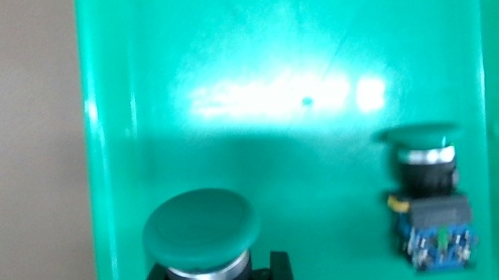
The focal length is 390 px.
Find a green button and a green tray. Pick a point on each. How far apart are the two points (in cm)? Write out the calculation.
Green button: at (197, 232), depth ≈ 12.8 cm
Green tray: at (264, 28), depth ≈ 23.6 cm
Offset in the image plane ≈ 9.9 cm
Depth offset = 23.6 - 12.8 = 10.8 cm
Distance = √(offset in the image plane² + depth offset²) = √(9.9² + 10.8²) = 14.7 cm
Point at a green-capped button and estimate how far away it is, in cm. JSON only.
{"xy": [423, 136], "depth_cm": 21.2}
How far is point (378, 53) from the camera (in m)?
0.234
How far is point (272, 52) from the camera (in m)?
0.236
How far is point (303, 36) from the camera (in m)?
0.235
